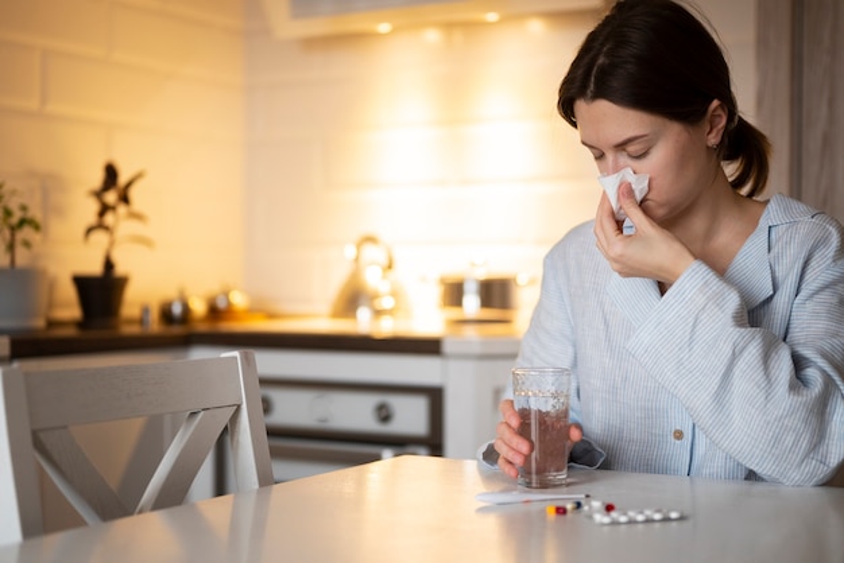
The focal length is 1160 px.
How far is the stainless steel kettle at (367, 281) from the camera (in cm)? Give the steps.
Opposite edges: (370, 234), (370, 316)
Real size ≈ 23.6 cm
Size in pixels = 316 - 234 = 82 px
Distance from the camera = focal length · real size / size in pixels = 1160 · 23.6 / 82 = 333.9 cm
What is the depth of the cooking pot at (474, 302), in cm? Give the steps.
Opposite edges: (440, 298), (516, 298)
Real size ≈ 21.1 cm
Size in pixels = 516 - 440 = 76 px
Distance from the camera = focal length · real size / size in pixels = 1160 · 21.1 / 76 = 322.1 cm
